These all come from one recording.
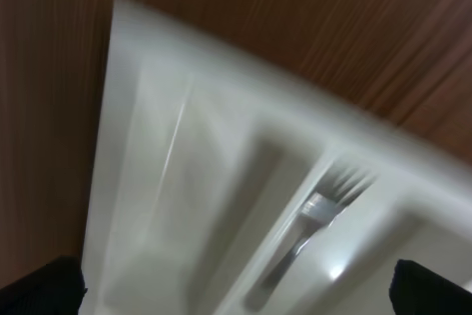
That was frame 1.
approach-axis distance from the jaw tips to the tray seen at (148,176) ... 150 mm
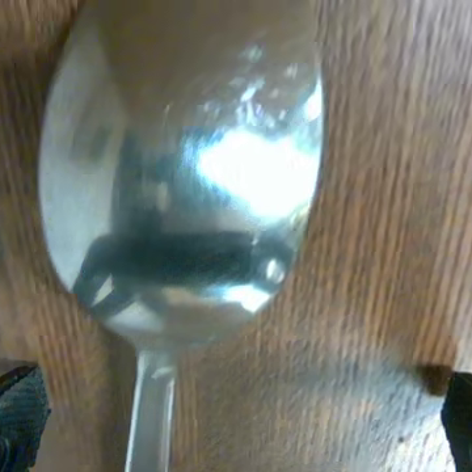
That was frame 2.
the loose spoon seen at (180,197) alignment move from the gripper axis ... left by 10 mm, up by 47 mm
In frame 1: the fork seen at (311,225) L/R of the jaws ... right
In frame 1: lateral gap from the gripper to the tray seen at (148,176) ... left by 68 mm
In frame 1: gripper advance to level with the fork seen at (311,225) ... 122 mm
